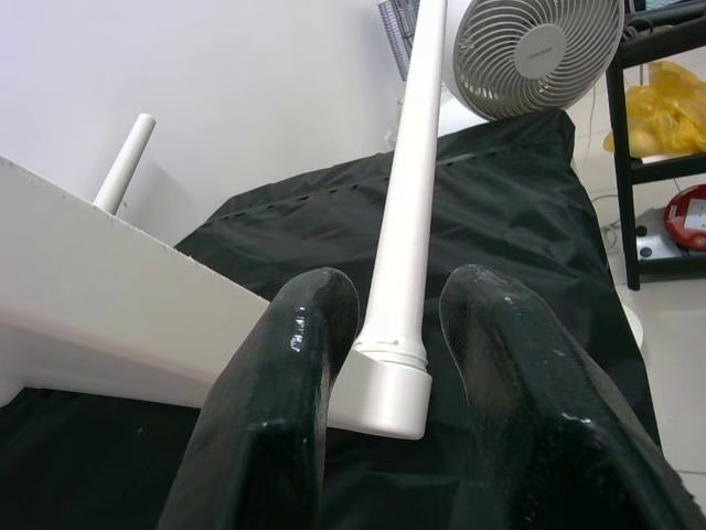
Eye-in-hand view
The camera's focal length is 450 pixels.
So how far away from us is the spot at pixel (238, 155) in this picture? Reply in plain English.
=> The depth at the spot at pixel (238, 155) is 84.6 cm.
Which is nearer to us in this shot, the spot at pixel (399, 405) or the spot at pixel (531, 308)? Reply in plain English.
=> Between the spot at pixel (399, 405) and the spot at pixel (531, 308), the lens is nearest to the spot at pixel (531, 308).
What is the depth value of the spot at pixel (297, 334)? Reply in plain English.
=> From the look of it, the spot at pixel (297, 334) is 6.8 cm from the camera.
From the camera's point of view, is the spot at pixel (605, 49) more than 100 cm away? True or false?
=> False.
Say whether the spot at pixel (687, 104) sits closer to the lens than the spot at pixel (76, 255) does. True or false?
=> False.
